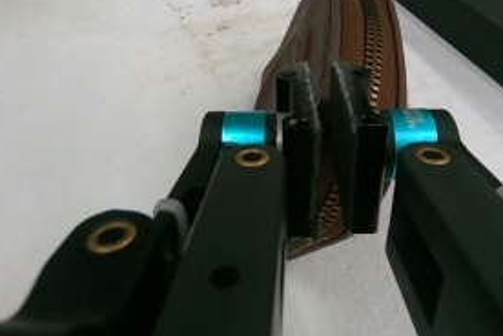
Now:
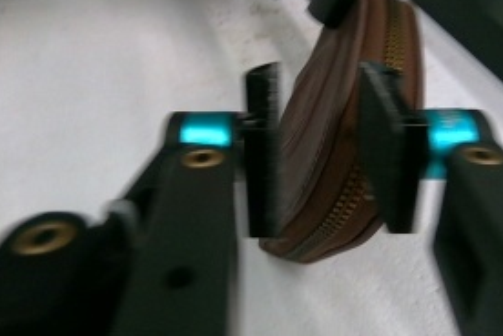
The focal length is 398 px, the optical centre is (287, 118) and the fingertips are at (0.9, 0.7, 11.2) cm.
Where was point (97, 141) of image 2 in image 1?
[60, 148]
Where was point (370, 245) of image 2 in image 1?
[344, 244]
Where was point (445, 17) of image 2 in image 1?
out of view
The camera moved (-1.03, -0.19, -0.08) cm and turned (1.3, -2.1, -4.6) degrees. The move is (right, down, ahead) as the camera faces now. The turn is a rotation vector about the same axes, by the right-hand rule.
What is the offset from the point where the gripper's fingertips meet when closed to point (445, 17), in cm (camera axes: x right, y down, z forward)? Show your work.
In image 1: out of view, so can't triangulate
Depth ≈ 26.8 cm
Right of the camera = (x - centre x) × depth / focal length = (445 - 287) × 26.8 / 398 = 10.6 cm
Down from the camera = (y - centre y) × depth / focal length = (17 - 118) × 26.8 / 398 = -6.8 cm
Offset = (right, down, depth) - fingertips = (10.6, -6.8, 26.8) - (0.9, 0.7, 11.2) = (9.7, -7.5, 15.6) cm
Between the fingers? no
